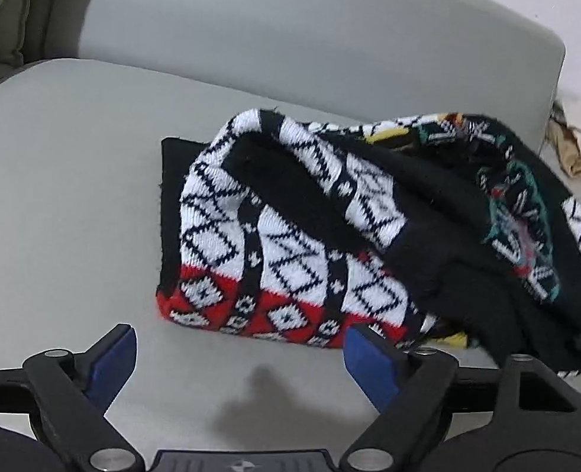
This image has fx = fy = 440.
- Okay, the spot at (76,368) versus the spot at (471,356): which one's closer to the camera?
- the spot at (76,368)
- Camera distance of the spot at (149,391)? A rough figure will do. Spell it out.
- two hundred fifty-six millimetres
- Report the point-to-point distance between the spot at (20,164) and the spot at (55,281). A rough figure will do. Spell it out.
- one hundred seventy-eight millimetres
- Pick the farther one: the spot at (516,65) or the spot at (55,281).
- the spot at (516,65)
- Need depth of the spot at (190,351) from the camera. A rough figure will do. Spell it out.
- two hundred eighty-nine millimetres
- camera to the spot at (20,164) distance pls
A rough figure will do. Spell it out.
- three hundred ninety-five millimetres
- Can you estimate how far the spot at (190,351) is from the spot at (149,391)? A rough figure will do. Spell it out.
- forty-three millimetres
